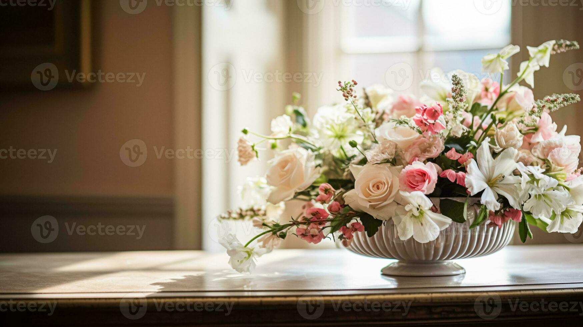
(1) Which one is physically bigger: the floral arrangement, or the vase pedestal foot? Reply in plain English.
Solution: Going with the floral arrangement.
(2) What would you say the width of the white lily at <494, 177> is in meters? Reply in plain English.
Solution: That'd be about 0.099 m.
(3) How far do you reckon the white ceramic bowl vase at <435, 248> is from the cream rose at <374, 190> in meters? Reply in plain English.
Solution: The distance is about 0.156 m.
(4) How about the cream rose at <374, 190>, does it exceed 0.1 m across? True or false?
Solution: false
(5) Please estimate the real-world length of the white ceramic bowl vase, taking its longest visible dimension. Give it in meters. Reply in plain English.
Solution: Approximately 0.264 m.
